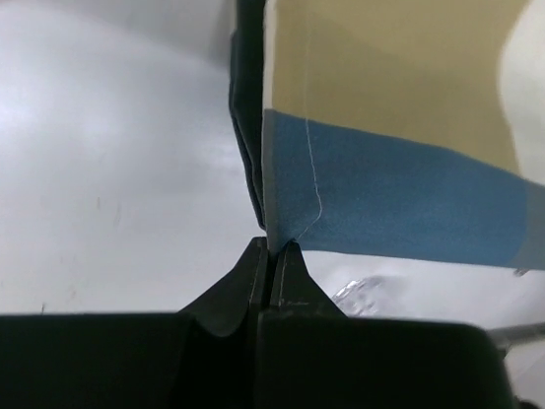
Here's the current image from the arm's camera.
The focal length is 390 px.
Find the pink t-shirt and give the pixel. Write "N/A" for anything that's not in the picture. N/A
I'm checking: the point at (407, 57) further than 9 centimetres from the camera? Yes
Estimate how far from the lens the white table @ (102, 163) is. No need to be exact. Write numbers in words. Write "N/A" for anything that's not in the picture. Twenty centimetres
